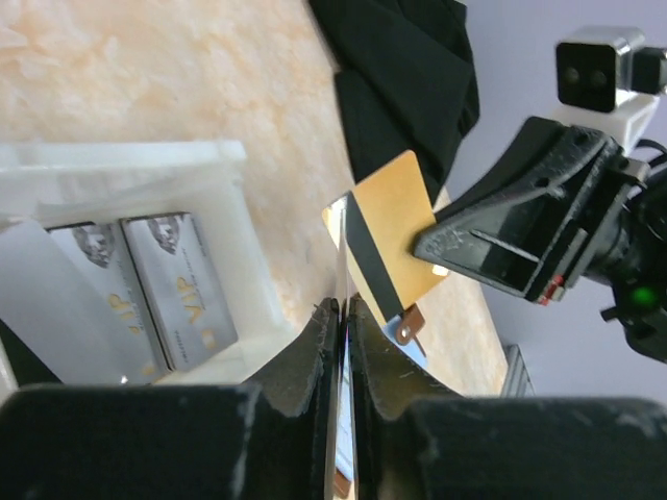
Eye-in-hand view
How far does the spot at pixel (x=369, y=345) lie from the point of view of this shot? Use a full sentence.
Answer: The spot at pixel (x=369, y=345) lies at roughly 100 mm from the camera.
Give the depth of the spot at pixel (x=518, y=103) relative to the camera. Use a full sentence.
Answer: The camera's distance to the spot at pixel (x=518, y=103) comes out to 705 mm.
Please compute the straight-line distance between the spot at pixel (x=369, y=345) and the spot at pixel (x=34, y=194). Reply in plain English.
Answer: Straight-line distance, the spot at pixel (x=369, y=345) to the spot at pixel (x=34, y=194): 147 mm.
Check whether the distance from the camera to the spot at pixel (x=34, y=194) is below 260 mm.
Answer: Yes
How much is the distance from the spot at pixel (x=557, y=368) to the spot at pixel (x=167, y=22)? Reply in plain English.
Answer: Straight-line distance, the spot at pixel (x=557, y=368) to the spot at pixel (x=167, y=22): 845 mm.
